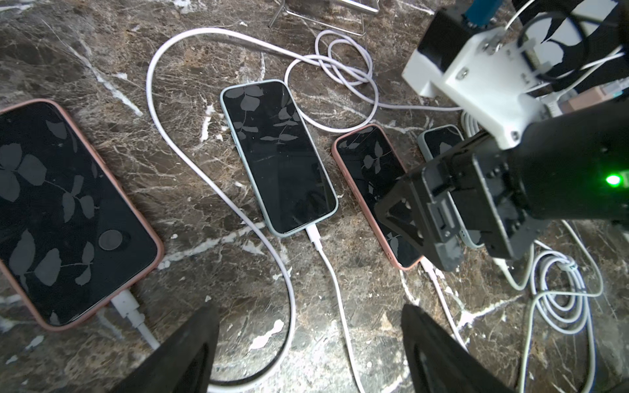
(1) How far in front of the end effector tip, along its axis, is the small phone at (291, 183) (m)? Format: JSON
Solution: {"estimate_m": 0.132}
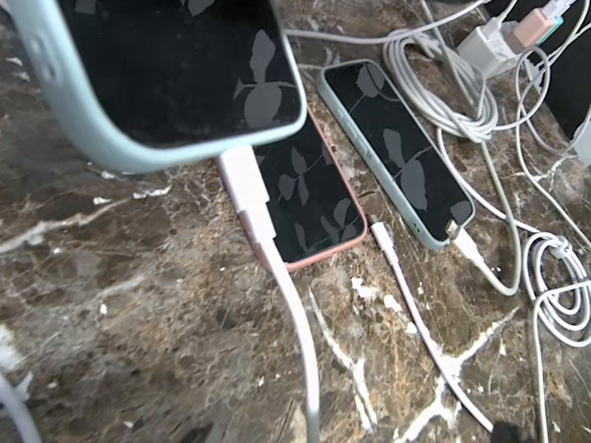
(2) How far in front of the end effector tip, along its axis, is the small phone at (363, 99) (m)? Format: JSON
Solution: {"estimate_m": 0.251}
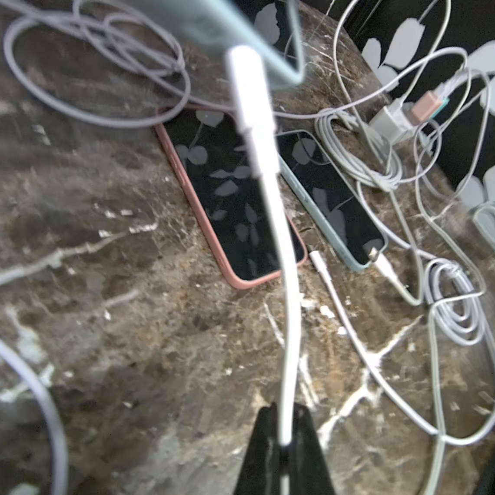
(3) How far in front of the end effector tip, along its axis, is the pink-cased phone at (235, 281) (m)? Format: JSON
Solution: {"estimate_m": 0.102}
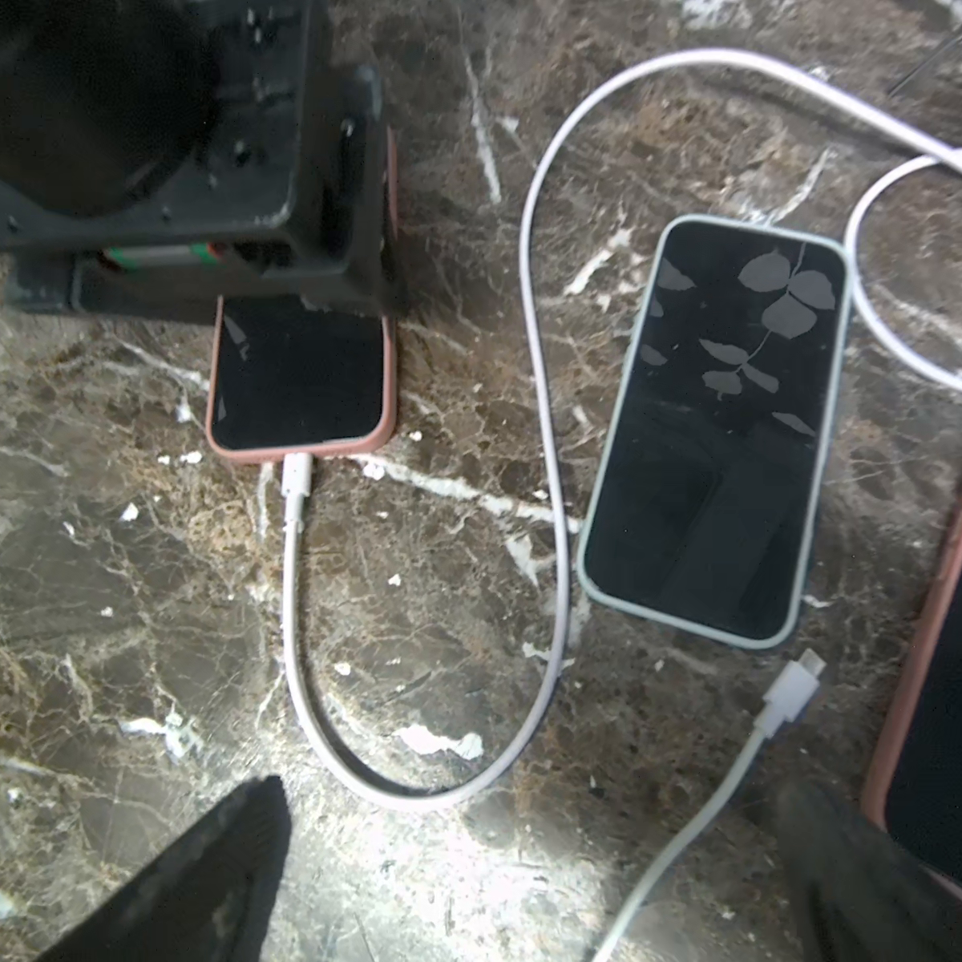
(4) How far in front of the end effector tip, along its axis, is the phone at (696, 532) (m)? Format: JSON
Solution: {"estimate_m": 0.096}
